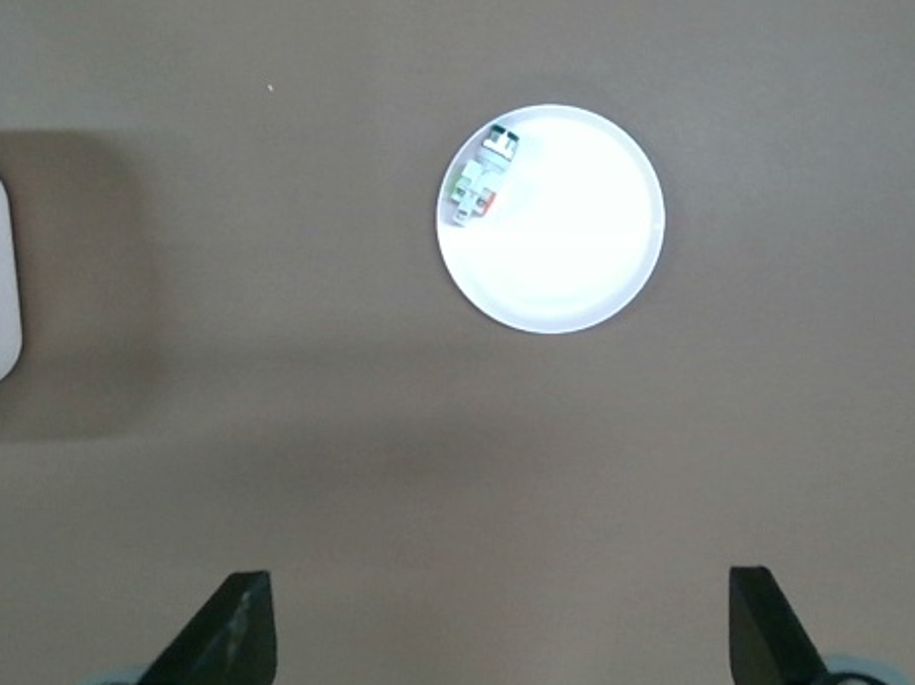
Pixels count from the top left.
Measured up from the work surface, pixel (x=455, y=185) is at eighteen millimetres.
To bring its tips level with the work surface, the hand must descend four hundred ninety millimetres.
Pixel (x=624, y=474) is zero millimetres above the work surface.
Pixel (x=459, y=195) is thirty millimetres above the work surface.
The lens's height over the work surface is six hundred forty-eight millimetres.
